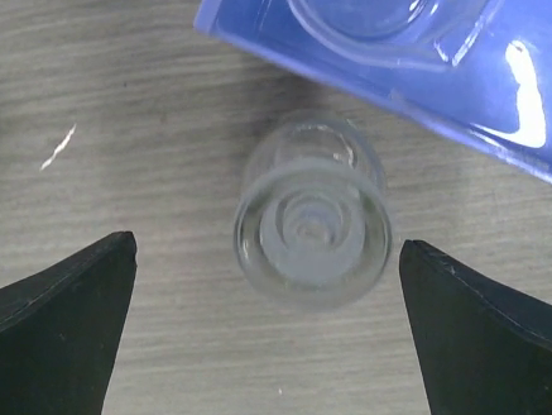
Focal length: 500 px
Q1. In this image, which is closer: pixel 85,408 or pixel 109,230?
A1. pixel 85,408

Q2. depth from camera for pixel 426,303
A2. 12.9 centimeters

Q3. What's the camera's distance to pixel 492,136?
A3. 19.1 centimeters

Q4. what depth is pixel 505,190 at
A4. 19.7 centimeters

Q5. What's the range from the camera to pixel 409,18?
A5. 18.0 centimeters

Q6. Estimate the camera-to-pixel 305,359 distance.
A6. 22.5 centimeters

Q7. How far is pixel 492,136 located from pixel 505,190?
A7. 2.3 centimeters

